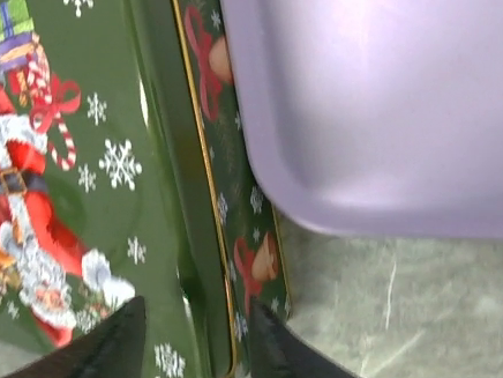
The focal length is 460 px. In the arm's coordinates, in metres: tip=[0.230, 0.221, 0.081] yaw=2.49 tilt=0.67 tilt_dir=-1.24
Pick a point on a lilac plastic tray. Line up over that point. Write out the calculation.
Lilac plastic tray: at (405, 103)
Where the gripper would land: (223, 286)
Gap right in the picture ≈ 0.038 m
Gap up in the picture ≈ 0.059 m
Picture right, in the arm's axes = (cos(yaw), sin(yaw)) = (cos(2.49), sin(2.49)) = (-0.795, 0.606)
Picture up, in the arm's axes = (-sin(yaw), cos(yaw)) = (-0.606, -0.795)
Move = gap right × picture right + gap up × picture up = 0.038 × (-0.795, 0.606) + 0.059 × (-0.606, -0.795) = (-0.066, -0.024) m
New position = tip + move = (0.230, 0.221) + (-0.066, -0.024) = (0.164, 0.197) m
Length of the move = √((-0.066)² + (-0.024)²) = 0.070 m
Lined up already (within 0.02 m)? 0.070 ≥ 0.02, so no
